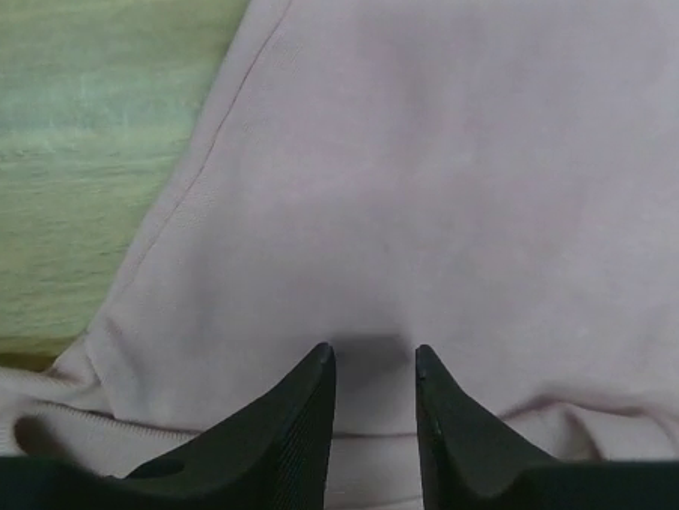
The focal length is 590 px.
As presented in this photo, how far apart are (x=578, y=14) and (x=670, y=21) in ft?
0.081

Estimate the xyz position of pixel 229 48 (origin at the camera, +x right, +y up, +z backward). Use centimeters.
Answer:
(-2.4, 4.6, -13.8)

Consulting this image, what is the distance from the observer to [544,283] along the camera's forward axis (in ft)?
0.508

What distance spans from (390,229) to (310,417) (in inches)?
2.28

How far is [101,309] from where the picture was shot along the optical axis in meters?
0.150

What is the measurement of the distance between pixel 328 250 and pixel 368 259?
0.034 feet

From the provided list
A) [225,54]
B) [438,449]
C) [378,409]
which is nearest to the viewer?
[438,449]

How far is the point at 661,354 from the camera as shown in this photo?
0.531 ft

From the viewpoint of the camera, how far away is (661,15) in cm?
14.1

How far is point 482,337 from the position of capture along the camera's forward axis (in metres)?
0.158

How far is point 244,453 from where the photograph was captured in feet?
0.268

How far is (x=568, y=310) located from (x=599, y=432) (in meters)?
0.038

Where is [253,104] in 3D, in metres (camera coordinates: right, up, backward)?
(-0.020, 0.035, -0.141)

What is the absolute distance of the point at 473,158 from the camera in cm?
14.7

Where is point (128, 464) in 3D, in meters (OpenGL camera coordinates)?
(-0.056, -0.056, -0.159)

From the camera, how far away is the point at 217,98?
0.459 feet

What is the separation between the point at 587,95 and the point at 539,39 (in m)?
0.019

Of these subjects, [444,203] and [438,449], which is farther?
[444,203]

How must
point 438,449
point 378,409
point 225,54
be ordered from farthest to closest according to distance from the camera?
point 378,409 → point 225,54 → point 438,449

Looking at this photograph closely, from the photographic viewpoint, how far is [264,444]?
0.085 metres

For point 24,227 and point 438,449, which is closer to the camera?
point 438,449

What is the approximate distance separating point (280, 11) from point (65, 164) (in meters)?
0.060
